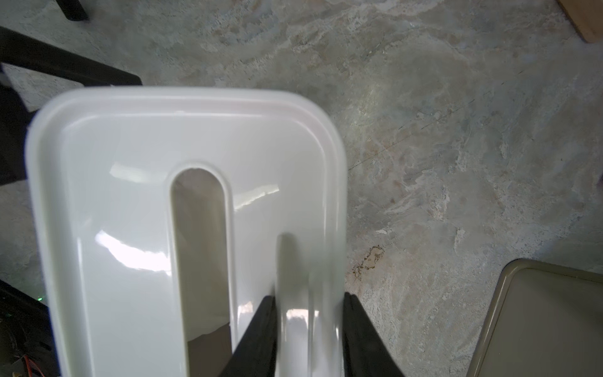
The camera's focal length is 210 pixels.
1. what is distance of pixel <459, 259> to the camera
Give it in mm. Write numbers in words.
Two hundred thirty millimetres
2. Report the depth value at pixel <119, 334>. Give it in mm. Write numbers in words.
Ninety-six millimetres
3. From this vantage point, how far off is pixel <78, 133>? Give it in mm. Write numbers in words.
Eighty-two millimetres
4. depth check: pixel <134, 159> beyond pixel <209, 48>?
No
